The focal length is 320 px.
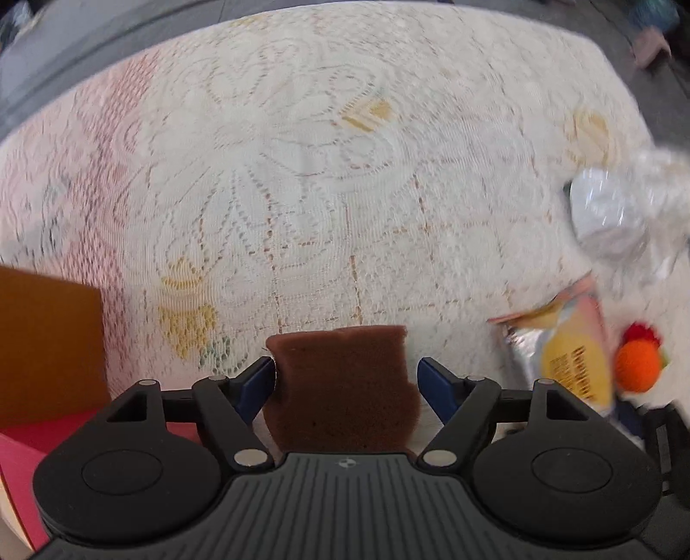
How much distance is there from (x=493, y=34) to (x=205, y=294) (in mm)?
287

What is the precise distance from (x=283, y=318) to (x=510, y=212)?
0.448ft

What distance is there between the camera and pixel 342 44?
0.579 ft

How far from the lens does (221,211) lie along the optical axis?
0.162 m

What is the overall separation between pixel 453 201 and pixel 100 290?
0.219 meters

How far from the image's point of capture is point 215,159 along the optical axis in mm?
166

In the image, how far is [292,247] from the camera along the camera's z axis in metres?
0.162

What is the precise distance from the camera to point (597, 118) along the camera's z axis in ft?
0.554

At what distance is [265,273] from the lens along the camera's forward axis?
16.1 cm

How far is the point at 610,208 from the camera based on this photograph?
0.500 ft

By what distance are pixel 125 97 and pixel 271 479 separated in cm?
27.9

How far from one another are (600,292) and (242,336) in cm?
21.7

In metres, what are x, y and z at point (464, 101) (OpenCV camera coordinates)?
(0.075, -0.119, 0.169)

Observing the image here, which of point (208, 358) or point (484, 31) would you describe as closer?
point (208, 358)

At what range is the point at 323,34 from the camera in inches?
7.03

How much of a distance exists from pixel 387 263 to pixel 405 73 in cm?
12.9

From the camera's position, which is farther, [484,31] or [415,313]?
[484,31]

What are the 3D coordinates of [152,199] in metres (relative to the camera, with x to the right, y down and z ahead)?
(-0.118, -0.054, 0.164)

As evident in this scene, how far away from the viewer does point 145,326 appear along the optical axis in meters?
0.159

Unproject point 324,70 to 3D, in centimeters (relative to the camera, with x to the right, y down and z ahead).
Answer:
(-1.4, -14.2, 17.3)
